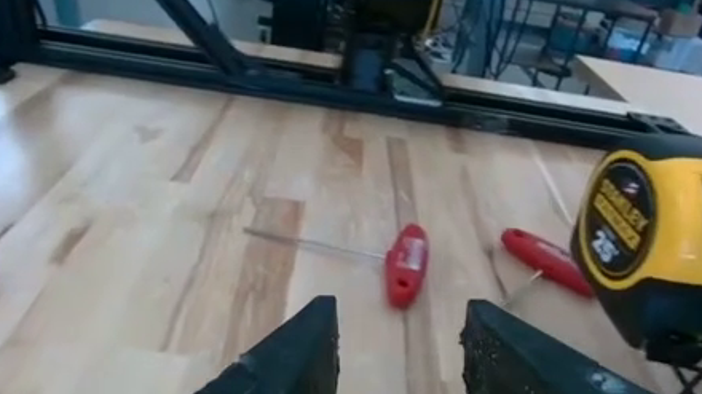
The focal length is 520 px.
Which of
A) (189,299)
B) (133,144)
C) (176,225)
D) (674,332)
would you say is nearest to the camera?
(674,332)

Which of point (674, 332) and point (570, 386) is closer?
point (570, 386)

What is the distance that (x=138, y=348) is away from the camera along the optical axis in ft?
0.843

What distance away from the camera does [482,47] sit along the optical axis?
265.0 centimetres

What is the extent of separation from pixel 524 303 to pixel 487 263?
0.042 meters

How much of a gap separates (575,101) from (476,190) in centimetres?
33.3

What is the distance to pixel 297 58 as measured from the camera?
2.139 ft

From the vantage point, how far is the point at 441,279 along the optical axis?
341 mm

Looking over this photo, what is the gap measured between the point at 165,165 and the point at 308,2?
51.1 centimetres

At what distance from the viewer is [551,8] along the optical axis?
2.769 metres

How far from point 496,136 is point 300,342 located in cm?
52.2

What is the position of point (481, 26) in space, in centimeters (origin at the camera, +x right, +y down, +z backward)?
(64.4, -84.2, -261.2)

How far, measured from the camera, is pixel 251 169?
0.425m

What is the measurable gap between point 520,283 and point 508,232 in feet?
0.143

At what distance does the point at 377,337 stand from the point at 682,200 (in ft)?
0.542

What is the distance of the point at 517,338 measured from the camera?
8.1cm

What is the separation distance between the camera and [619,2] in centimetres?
268.6

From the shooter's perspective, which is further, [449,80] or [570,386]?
[449,80]

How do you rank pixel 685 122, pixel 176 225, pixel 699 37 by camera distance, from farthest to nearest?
pixel 699 37, pixel 685 122, pixel 176 225

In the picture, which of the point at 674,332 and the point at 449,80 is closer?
the point at 674,332

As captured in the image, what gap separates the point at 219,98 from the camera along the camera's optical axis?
0.541 m

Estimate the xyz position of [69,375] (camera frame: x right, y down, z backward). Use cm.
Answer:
(-13.4, 8.5, -23.7)

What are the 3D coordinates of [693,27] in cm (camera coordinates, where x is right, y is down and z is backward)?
(181.0, -89.2, -276.8)
